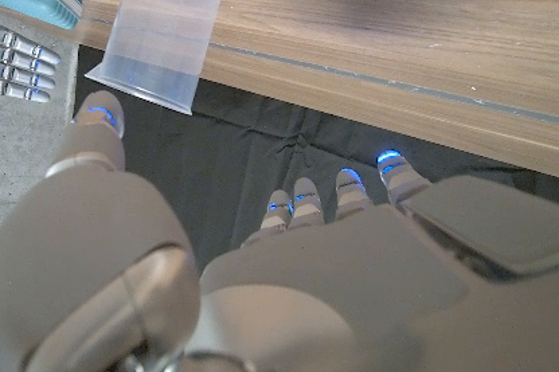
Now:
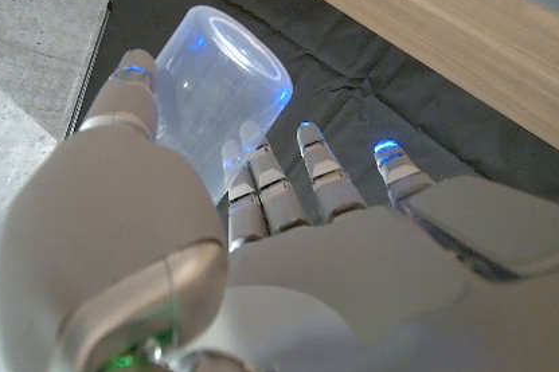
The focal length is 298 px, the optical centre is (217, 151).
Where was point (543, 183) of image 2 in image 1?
[448, 169]
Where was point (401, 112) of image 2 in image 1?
[333, 151]
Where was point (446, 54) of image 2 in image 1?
[342, 107]
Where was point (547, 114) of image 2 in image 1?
[418, 127]
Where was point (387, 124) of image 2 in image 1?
[327, 163]
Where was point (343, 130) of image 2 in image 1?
[297, 180]
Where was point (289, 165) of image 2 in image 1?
hidden
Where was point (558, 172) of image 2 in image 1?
[453, 158]
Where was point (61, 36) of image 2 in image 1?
[29, 181]
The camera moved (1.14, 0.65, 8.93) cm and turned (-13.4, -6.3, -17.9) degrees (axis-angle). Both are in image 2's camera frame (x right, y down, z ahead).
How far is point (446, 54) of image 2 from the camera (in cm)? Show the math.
Match in image 1: (342, 107)
Lens distortion: small, but non-square pixels can throw off triangulation
Depth ~ 35.4 cm
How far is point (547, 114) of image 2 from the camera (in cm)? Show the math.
Match in image 1: (418, 127)
Lens distortion: small
Corrected for the turn = (418, 127) rotated by (13.4, 6.3, 17.9) degrees = (484, 127)
Shift in x = 484 - 547 = -63 px
Pixels from centre = 484 - 217 = 267 px
Depth = (focal length * move right - pixels from centre * move ahead) / shift = (298 * 1.14 - 267 * 8.93) / (-63) = (339.72 - 2384.31) / (-63) = -2044.59 / (-63) = 32.5 cm
